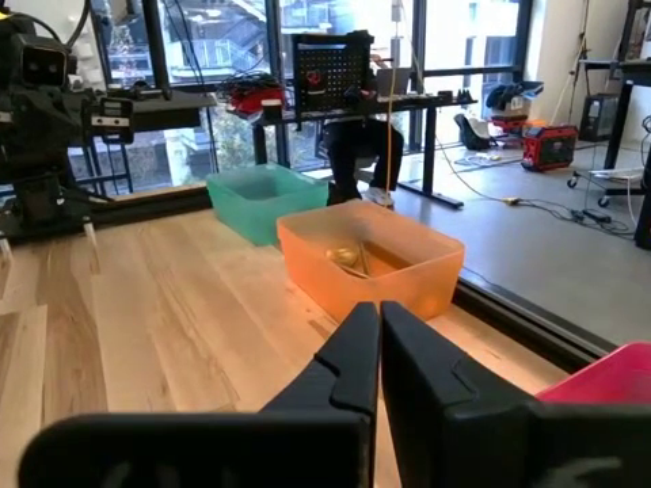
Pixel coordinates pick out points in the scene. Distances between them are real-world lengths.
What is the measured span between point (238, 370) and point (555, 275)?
2.281 metres

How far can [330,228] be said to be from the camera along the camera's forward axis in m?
0.533

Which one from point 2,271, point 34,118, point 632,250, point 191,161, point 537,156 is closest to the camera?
point 34,118

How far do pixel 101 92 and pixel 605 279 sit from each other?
2.390 m

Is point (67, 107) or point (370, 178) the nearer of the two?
point (67, 107)

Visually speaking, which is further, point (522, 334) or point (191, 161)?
point (191, 161)

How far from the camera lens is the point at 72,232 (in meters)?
0.678

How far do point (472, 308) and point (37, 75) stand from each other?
21.09 inches

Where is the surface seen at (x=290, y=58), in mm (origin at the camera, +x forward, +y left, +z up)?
(2303, 179, 965)

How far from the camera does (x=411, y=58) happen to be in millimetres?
4461

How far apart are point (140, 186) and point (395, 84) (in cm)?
214.1

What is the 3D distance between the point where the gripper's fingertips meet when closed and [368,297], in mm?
261

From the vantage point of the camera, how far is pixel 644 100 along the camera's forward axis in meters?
3.307

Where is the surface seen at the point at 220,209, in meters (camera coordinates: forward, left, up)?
(0.690, 0.163, 0.054)

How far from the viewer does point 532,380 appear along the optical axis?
33.9 cm

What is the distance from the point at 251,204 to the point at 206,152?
3.262m

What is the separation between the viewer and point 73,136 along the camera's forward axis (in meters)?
0.476

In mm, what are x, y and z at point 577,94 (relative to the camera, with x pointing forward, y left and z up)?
(4810, -2803, 1669)

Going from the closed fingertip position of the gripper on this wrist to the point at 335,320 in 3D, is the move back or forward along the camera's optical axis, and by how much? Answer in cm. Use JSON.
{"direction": "forward", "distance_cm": 31.9}

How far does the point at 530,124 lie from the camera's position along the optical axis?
4.661 m

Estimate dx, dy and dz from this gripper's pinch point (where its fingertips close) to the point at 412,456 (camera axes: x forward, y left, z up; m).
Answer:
(-0.035, -0.001, -0.017)

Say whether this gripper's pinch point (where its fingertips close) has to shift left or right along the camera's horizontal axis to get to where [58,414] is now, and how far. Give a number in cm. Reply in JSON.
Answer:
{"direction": "left", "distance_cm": 21.0}

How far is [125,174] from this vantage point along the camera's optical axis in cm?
348.2

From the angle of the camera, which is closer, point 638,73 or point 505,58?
point 638,73

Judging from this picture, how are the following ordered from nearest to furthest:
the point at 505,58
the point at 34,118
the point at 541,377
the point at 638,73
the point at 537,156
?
1. the point at 541,377
2. the point at 34,118
3. the point at 638,73
4. the point at 537,156
5. the point at 505,58

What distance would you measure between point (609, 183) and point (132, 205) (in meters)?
3.600

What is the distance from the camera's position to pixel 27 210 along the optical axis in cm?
63.8
